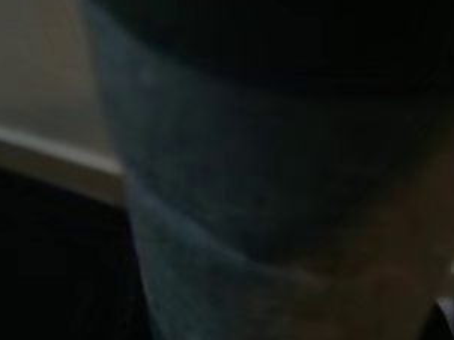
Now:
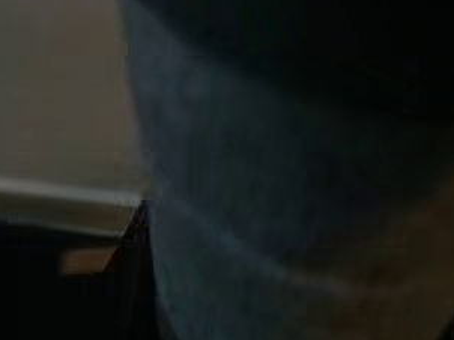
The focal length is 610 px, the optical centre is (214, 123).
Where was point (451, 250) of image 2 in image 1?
on the gripper
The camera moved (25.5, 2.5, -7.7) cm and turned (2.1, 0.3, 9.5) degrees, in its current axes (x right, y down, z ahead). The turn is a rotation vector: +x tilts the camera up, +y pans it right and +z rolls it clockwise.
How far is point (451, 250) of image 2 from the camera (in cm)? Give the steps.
Match in image 1: it moves with the camera, so can't triangulate
Estimated depth ≈ 5.0 cm
